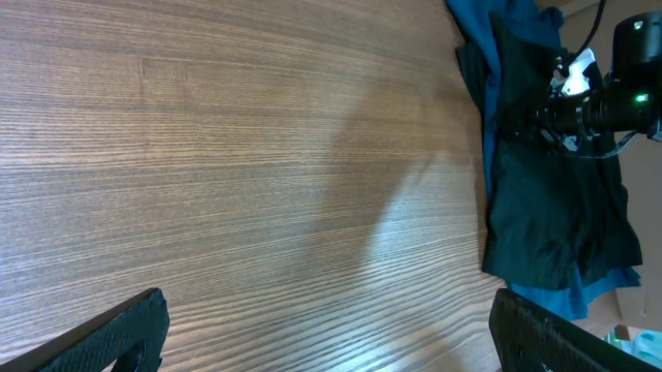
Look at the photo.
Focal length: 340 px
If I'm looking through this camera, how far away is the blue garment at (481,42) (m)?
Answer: 0.581
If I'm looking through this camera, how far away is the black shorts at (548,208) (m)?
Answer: 0.614
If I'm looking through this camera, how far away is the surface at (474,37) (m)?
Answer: 0.583
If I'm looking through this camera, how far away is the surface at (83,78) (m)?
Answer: 0.273
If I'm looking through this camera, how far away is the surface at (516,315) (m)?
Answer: 0.083
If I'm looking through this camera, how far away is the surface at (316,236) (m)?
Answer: 0.366
